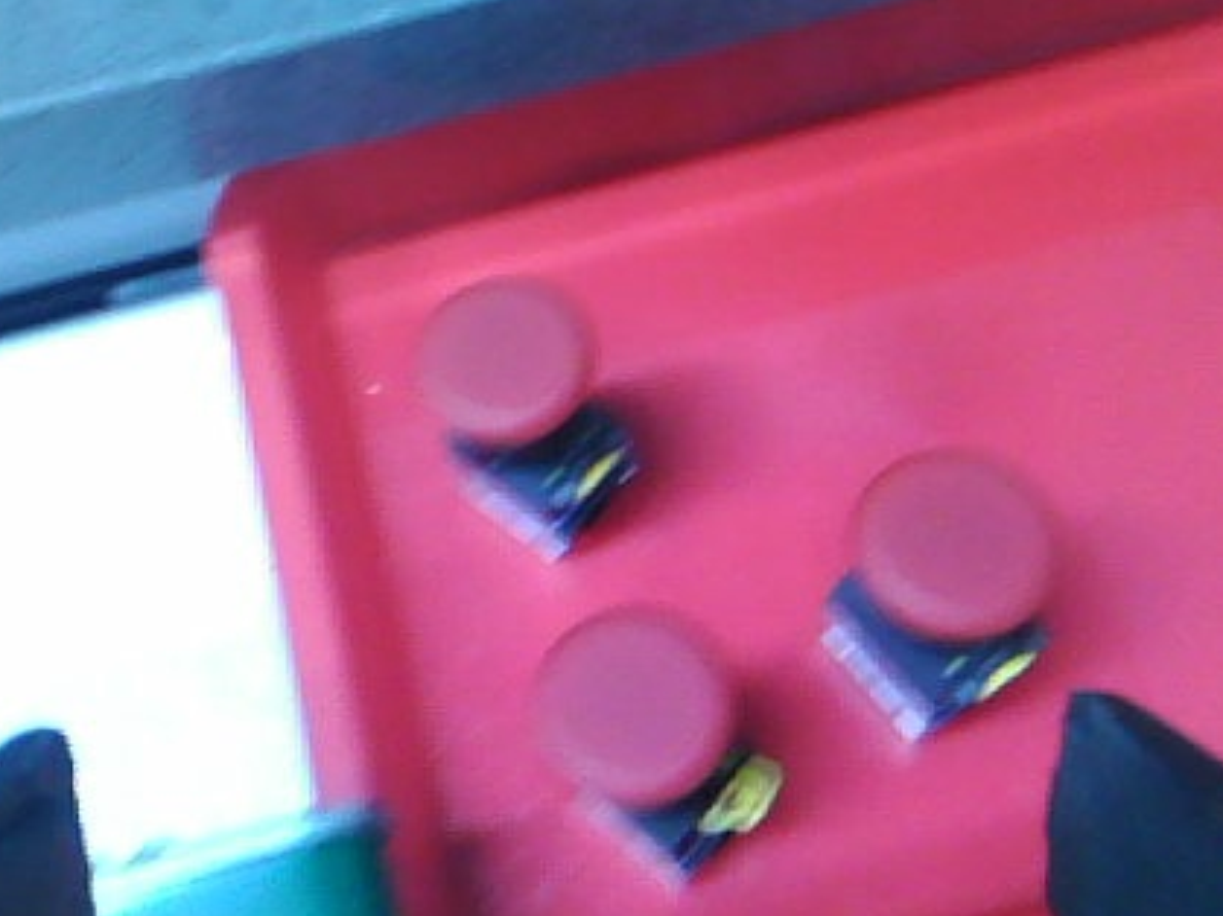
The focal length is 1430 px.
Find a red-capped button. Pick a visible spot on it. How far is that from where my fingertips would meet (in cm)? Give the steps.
Where the fingertips would meet: pixel (590, 824), depth: about 11.7 cm
Red-capped button: pixel (509, 354), depth: about 29.2 cm
Ahead = object depth - fingertip depth = 29.2 - 11.7 = 17.5 cm
Right of the fingertips: about -1.2 cm
Down from the fingertips: about -4.7 cm
Total distance = sqrt(ahead^2 + right^2 + down^2) = sqrt(17.5^2 + (-1.2)^2 + (-4.7)^2) = 18.2 cm
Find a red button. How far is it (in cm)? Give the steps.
Position in the image: (637, 710)
Edge pixels: (590, 620), (679, 797)
Span in pixels = sqrt((679 - 590)^2 + (797 - 620)^2) = 198 px
Physical span: about 3.6 cm
Distance = focal length * physical span / span in pixels = 1430 * 3.6 / 198 = 26.0 cm
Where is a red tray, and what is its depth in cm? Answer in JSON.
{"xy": [1131, 217], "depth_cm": 37.4}
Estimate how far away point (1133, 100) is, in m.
0.388
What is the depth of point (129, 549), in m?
0.371
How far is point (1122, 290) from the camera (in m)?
0.366
